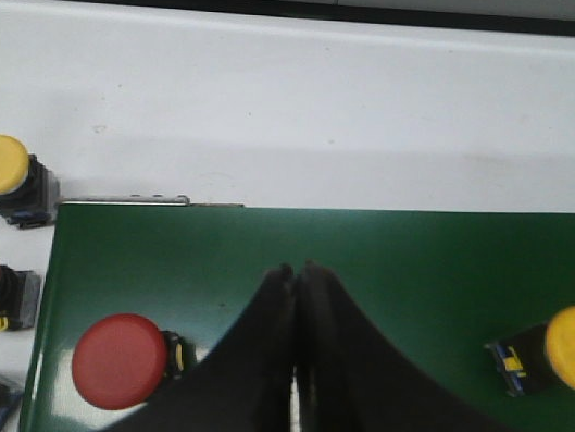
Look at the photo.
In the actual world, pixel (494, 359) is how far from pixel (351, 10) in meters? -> 0.303 m
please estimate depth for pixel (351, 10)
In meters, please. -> 0.451 m
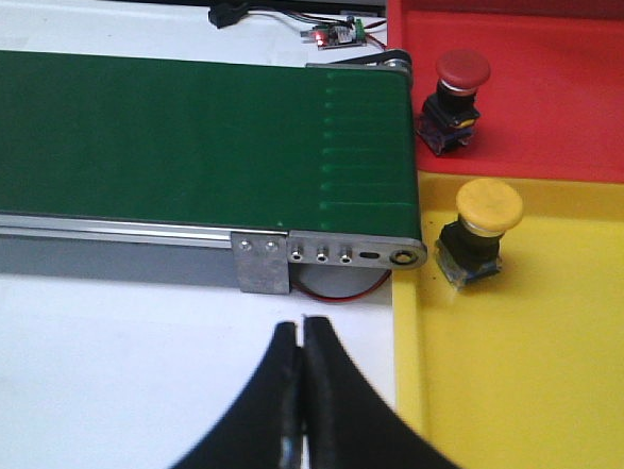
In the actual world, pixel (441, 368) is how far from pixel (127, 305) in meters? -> 0.208 m
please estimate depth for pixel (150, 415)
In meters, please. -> 0.311 m
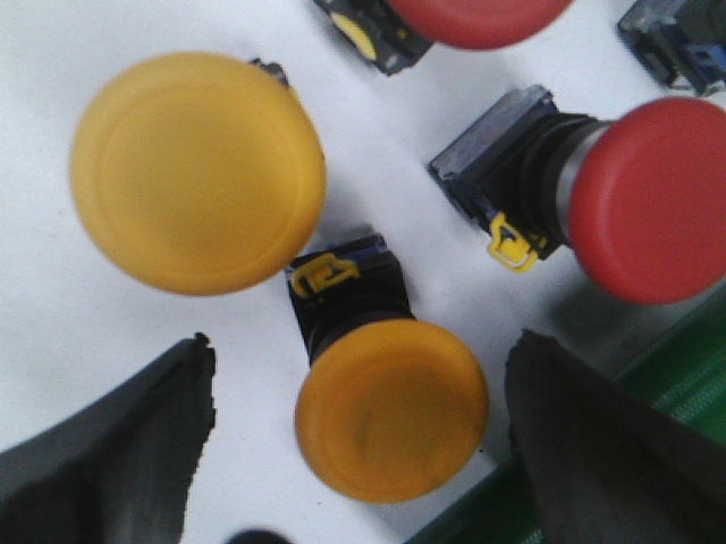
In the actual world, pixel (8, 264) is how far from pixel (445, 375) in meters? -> 0.125 m
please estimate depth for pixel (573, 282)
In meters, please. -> 0.190 m
